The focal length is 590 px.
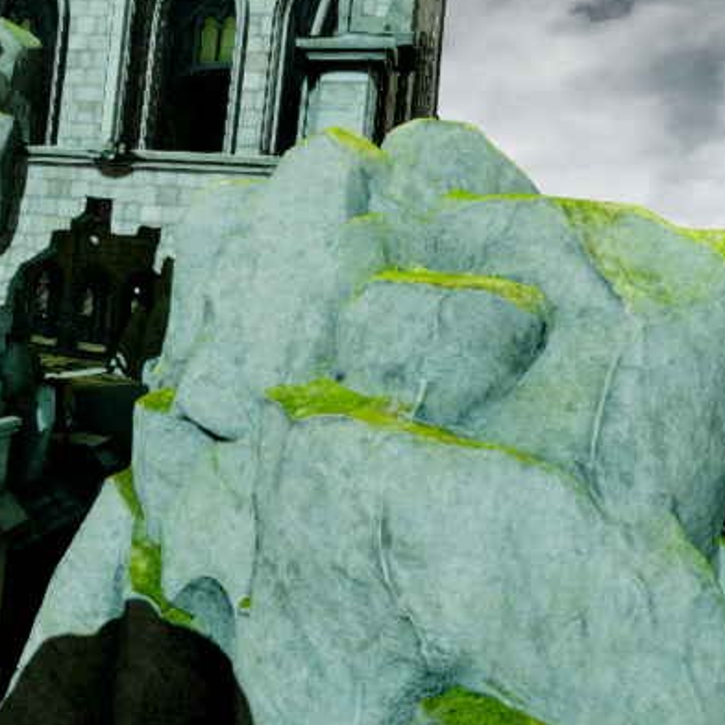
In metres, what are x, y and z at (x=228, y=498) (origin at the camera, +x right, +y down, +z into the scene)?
(-1.42, 1.39, 6.25)

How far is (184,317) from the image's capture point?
7267 mm

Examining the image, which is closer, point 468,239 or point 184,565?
point 468,239

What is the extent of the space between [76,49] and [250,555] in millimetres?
12531

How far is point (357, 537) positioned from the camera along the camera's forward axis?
4.39 metres

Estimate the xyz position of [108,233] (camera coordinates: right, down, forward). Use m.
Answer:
(-13.49, -6.78, 29.26)

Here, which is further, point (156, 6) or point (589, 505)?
point (156, 6)

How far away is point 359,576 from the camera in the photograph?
443cm

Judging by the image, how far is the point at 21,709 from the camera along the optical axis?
278 inches

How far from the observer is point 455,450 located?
440cm

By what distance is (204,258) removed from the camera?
712cm

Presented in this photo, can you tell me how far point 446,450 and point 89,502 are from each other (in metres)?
16.9

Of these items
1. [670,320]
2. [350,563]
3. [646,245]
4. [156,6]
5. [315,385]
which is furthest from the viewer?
[156,6]

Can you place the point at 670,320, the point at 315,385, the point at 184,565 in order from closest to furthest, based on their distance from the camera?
the point at 670,320 → the point at 315,385 → the point at 184,565

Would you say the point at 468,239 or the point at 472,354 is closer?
the point at 472,354

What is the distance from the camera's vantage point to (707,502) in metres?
5.17

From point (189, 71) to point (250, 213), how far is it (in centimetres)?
2247

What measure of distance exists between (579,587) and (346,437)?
185 cm

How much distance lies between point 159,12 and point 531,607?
43.4 ft

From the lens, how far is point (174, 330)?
734 centimetres

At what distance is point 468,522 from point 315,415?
1.33 metres

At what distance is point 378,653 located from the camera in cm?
448

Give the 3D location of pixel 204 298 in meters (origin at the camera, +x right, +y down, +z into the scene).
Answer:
(-1.90, -0.77, 6.84)
